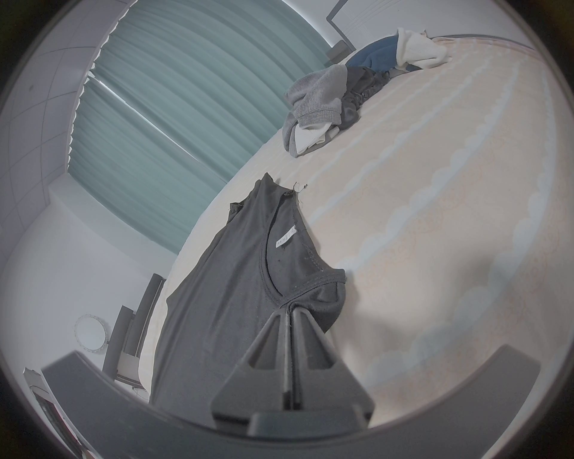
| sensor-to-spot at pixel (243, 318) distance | 154 millimeters |
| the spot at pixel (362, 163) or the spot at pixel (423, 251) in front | the spot at pixel (423, 251) |
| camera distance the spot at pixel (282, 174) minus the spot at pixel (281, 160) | -78 millimeters |
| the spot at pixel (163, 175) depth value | 1431 millimeters |
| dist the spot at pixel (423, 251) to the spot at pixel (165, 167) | 2064 millimeters |
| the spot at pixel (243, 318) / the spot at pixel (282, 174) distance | 297 millimeters |
